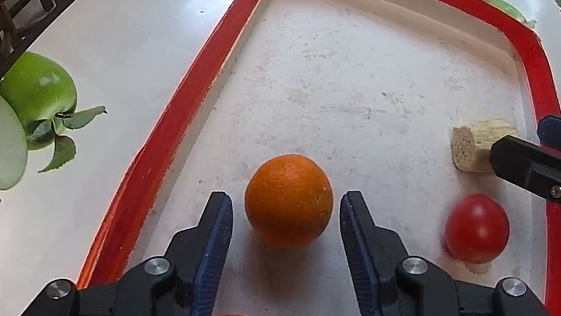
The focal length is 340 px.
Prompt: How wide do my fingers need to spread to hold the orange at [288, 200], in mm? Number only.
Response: 33

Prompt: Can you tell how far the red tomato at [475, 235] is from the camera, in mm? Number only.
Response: 123

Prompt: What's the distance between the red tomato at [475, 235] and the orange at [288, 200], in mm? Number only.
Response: 83

